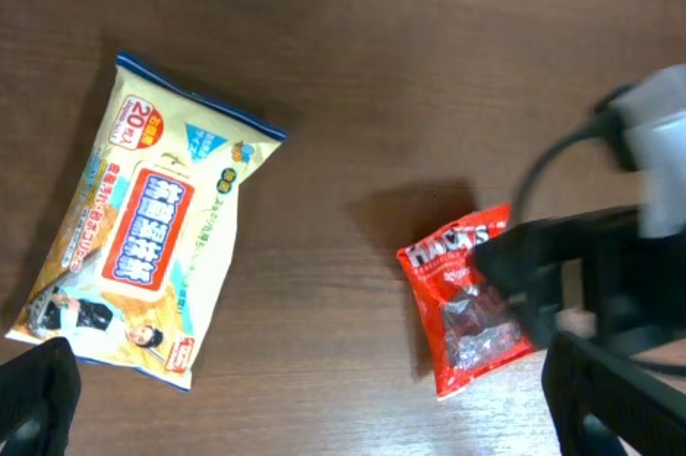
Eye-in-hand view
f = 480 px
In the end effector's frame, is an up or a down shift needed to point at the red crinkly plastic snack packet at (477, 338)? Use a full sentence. For pointing at the red crinkly plastic snack packet at (477, 338), the required vertical shift in the gripper's frame is down.
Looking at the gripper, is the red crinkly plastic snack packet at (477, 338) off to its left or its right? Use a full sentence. In this image, the red crinkly plastic snack packet at (477, 338) sits on the gripper's right.
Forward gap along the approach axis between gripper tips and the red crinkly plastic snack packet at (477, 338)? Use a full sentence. Along where the gripper points, the separation between its tips and the red crinkly plastic snack packet at (477, 338) is 9.2 in.
